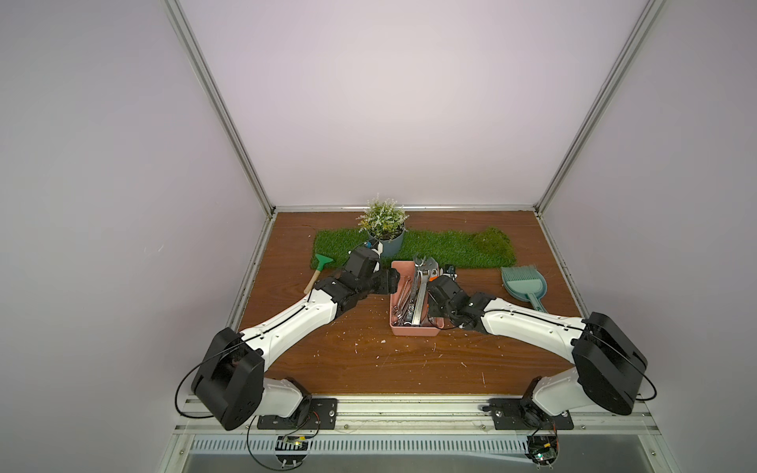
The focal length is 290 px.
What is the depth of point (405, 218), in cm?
97.2
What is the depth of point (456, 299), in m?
0.663
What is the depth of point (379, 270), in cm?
75.6
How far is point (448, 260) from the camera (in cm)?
104.5
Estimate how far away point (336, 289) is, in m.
0.610
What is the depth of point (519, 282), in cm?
98.6
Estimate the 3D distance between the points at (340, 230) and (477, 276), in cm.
55.2
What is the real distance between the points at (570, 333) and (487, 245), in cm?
59.2
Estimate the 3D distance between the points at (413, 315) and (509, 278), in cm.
37.3
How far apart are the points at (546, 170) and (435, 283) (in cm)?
75.7
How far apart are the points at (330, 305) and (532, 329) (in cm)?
37.9
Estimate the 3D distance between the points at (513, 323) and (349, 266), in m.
0.354
